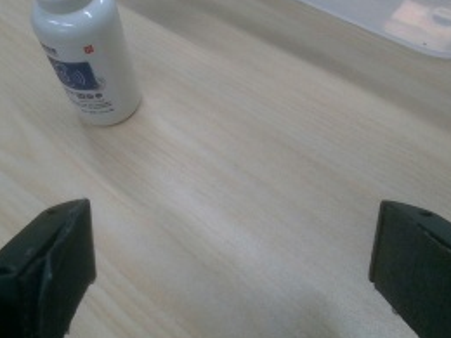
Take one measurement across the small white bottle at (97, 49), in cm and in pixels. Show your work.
Real size: about 2.9 cm
Opposite edges: (50, 61), (126, 42)
Size in the image = sqrt((126 - 50)^2 + (61 - 42)^2) = 78 px
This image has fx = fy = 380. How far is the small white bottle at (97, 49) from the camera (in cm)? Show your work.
Distance = focal length * real size / size in the image = 380 * 2.9 / 78 = 14.1 cm
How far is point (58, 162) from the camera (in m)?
0.161
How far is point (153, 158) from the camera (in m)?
0.159
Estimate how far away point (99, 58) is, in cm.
13.6
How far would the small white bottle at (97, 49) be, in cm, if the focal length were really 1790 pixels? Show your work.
Distance = focal length * real size / size in the image = 1790 * 2.9 / 78 = 66.6 cm
